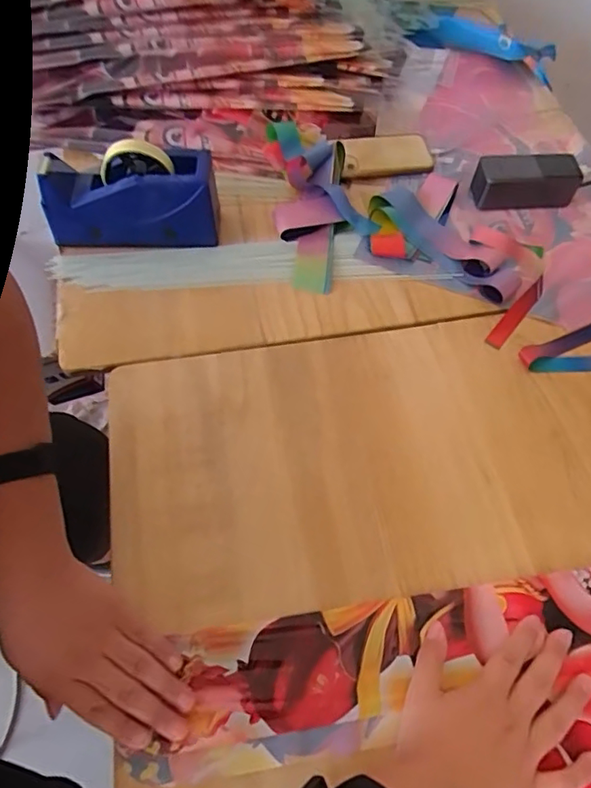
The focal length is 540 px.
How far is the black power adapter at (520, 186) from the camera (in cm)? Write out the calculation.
Edge pixels: (470, 183), (582, 181)
Actual span ≈ 15.6 cm
Span in the image = sqrt((582 - 470)^2 + (183 - 181)^2) = 112 px
Depth = focal length * actual span / span in the image = 540 * 15.6 / 112 = 75.2 cm
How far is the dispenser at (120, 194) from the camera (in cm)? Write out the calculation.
Edge pixels: (40, 194), (217, 194)
Actual span ≈ 21.0 cm
Span in the image = 217 - 40 = 177 px
Depth = focal length * actual span / span in the image = 540 * 21.0 / 177 = 64.1 cm
